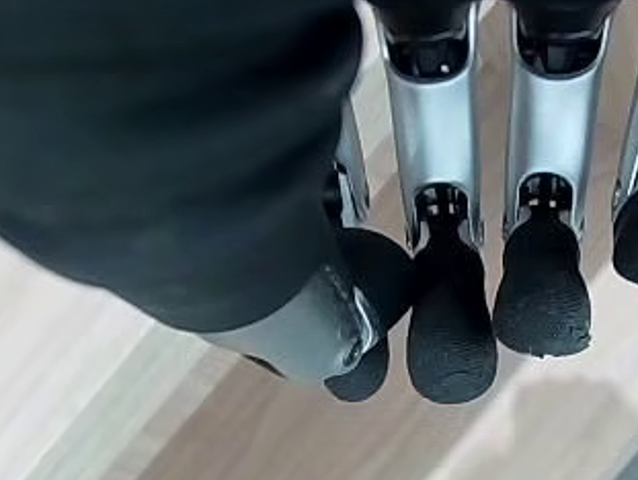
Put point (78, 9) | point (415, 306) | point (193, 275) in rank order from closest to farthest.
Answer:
point (78, 9), point (193, 275), point (415, 306)

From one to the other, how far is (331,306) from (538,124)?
2.39 inches

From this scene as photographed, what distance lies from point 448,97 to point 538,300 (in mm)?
41

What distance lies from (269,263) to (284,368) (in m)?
0.033

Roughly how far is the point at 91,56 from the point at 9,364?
22.8 centimetres

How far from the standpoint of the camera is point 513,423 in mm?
508

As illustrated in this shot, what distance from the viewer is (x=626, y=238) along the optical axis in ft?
0.380

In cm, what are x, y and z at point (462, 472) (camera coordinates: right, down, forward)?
(11.9, 19.4, 51.0)

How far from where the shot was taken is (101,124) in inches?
1.99

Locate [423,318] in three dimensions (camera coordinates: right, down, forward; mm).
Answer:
(18, 14, 112)

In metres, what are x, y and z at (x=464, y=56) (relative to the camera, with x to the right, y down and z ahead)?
(0.026, -0.032, 0.117)

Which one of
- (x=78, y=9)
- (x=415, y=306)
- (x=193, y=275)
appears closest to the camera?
(x=78, y=9)

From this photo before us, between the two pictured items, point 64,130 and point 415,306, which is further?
point 415,306

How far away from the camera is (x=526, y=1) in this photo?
77mm

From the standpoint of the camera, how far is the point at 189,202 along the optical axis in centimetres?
5.9

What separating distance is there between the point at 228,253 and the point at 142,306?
0.013m

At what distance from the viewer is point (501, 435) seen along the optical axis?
0.508 metres

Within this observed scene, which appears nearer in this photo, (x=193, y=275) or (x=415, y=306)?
(x=193, y=275)

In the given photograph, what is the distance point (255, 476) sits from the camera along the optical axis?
0.598 metres

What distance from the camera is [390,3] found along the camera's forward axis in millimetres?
82

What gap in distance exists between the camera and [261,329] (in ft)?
0.278
